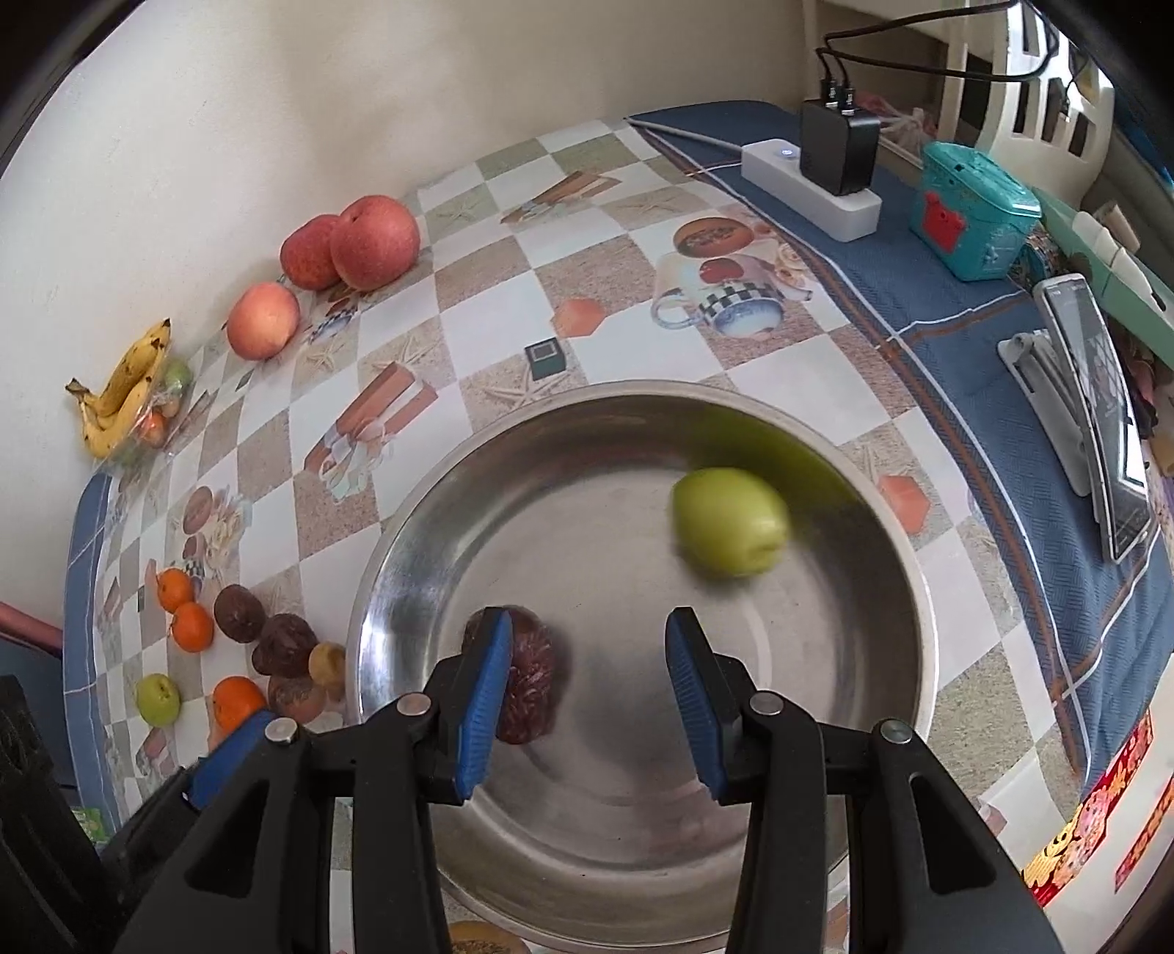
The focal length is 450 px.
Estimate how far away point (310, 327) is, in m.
0.322
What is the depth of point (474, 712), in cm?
7.9
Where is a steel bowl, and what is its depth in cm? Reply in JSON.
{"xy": [844, 705], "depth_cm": 14.6}
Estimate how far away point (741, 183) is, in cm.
27.8
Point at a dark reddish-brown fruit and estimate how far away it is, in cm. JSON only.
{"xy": [530, 687], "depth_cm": 15.3}
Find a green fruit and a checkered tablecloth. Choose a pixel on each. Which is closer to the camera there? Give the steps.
Green fruit: pixel (731, 523), depth: about 15.6 cm
Checkered tablecloth: pixel (610, 257), depth: about 25.1 cm
Compare the depths: 15.6 < 25.1
Closer to the camera: green fruit
